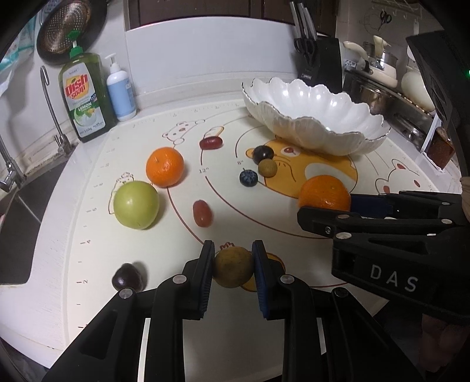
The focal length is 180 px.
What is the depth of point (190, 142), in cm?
27.9
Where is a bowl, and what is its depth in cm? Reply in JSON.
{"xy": [338, 124], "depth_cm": 33.0}
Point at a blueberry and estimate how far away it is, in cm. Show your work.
Location: (248, 178)
Edge pixels: (239, 178), (257, 178)
Apparent size = 257 − 239 = 18 px
True size ≈ 2.1 cm
Distance from the camera = focal length × true size / apparent size = 180 × 2.1 / 18 = 21.0 cm
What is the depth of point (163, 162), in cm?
18.9
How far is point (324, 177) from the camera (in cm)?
13.3
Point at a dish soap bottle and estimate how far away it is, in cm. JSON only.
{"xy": [92, 113], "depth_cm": 28.8}
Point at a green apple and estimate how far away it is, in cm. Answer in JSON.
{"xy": [136, 203], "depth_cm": 14.6}
